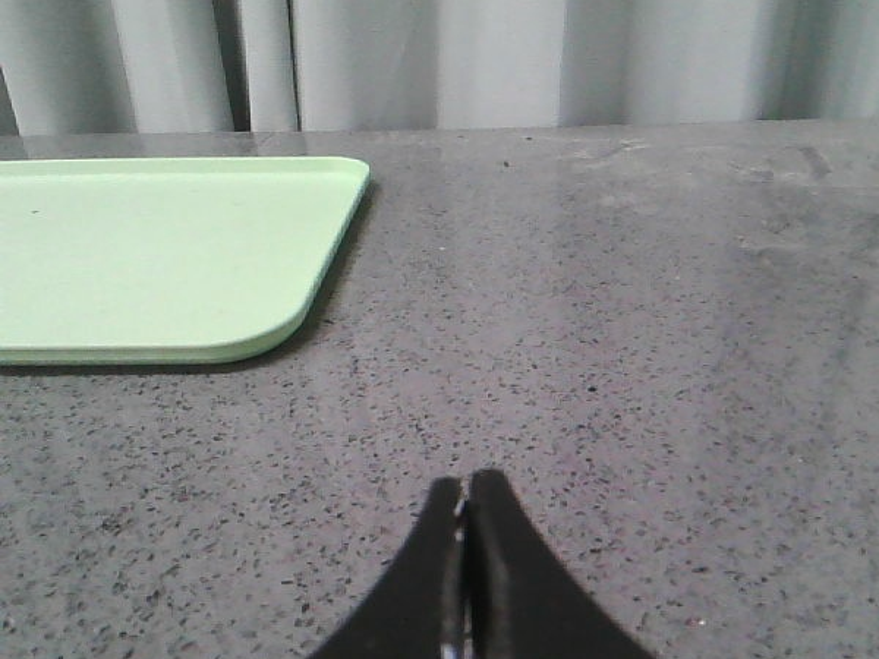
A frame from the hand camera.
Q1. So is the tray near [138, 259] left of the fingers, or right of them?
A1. Left

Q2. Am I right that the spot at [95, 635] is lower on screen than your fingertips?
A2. Yes

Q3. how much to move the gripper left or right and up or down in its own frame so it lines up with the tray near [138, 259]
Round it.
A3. Left: 7 in, down: 1 in

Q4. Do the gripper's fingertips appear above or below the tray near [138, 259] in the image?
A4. Below

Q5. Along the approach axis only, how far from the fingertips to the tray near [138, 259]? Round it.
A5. 11 in

